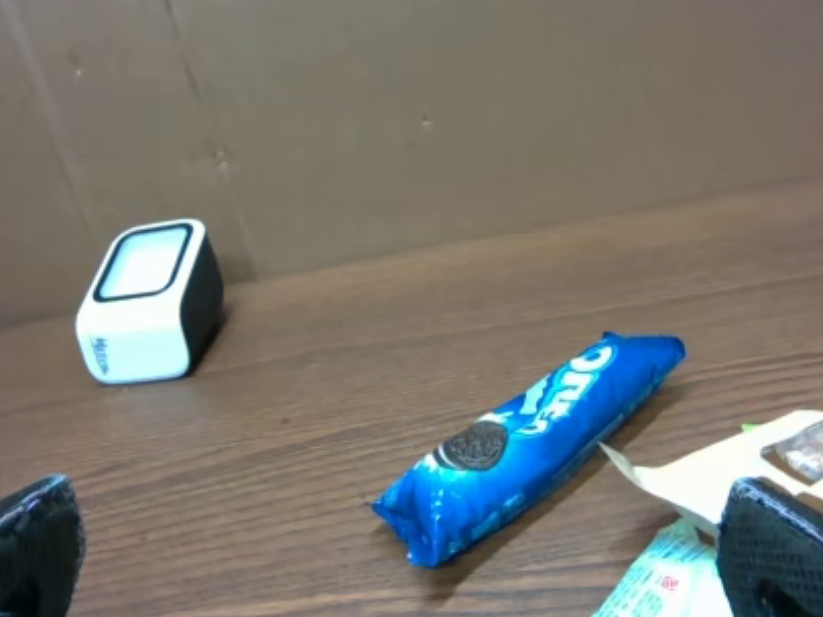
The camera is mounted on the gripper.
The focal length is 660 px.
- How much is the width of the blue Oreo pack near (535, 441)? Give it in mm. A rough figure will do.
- 51 mm
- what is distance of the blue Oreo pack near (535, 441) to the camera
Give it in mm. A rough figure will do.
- 319 mm
